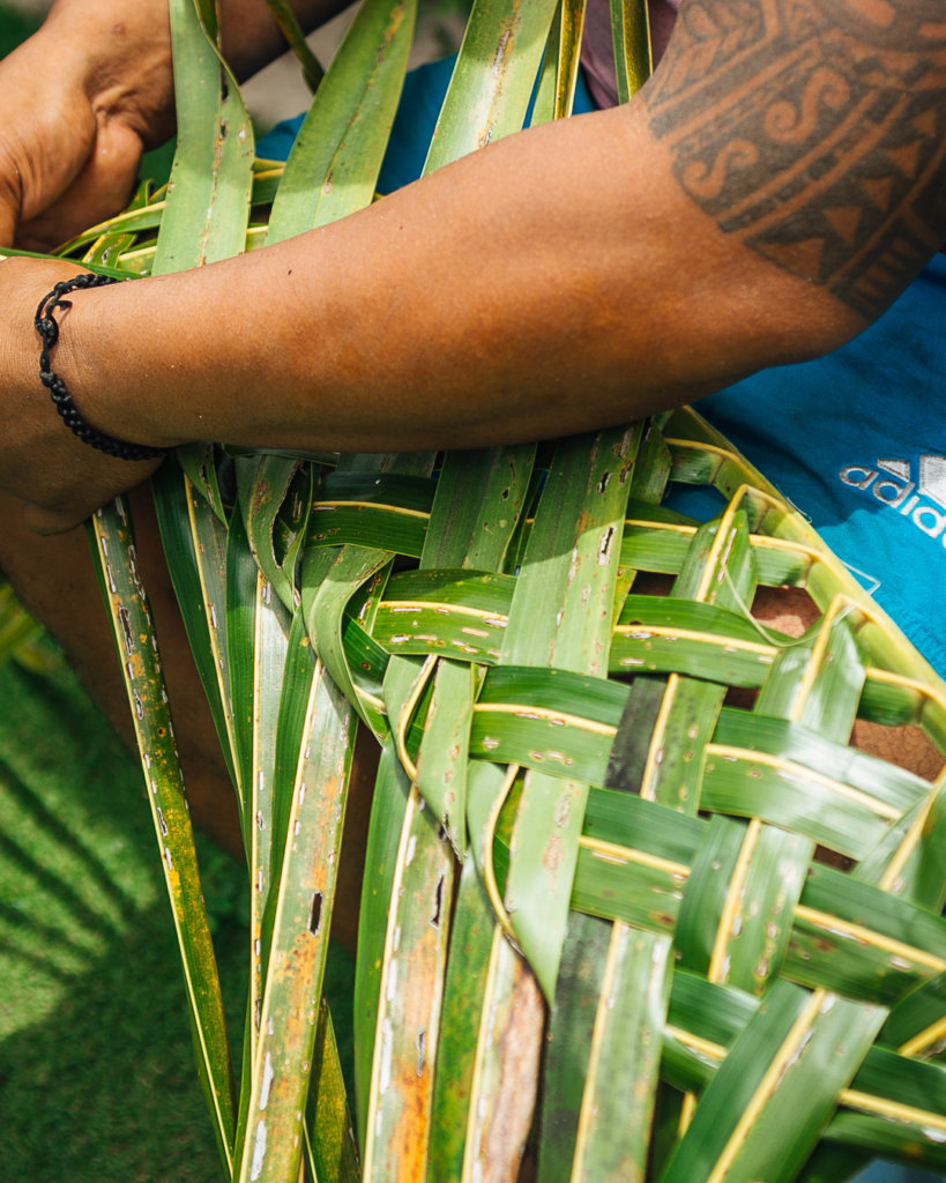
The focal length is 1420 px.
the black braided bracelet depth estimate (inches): 19.1
